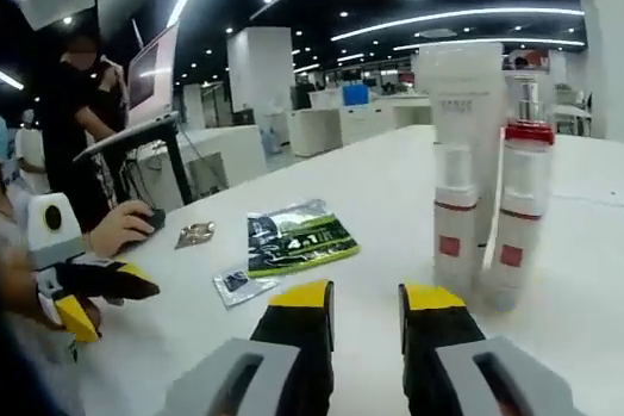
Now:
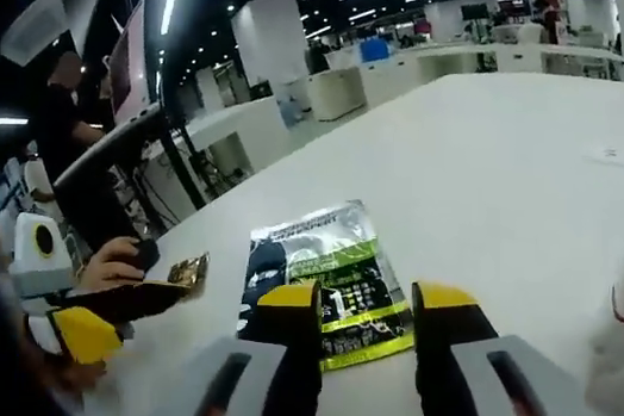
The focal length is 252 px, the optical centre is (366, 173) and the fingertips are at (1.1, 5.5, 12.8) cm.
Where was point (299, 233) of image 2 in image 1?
[287, 213]
